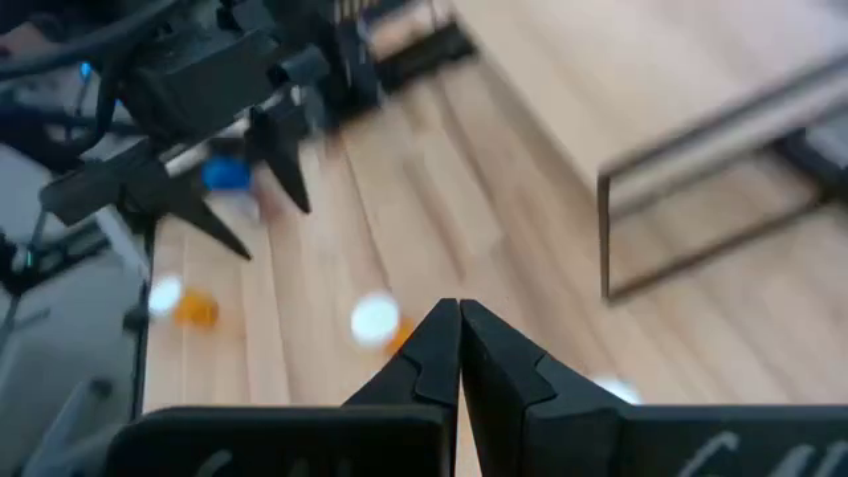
Query: Is the orange white-capped bottle near (180, 304)'s pixel column index in the image lower than the white cap near (375, 317)'s?
Result: yes
Query: If the camera were pointing due south, would the white cap near (375, 317) be west or east of the orange white-capped bottle near (180, 304)?
Result: west
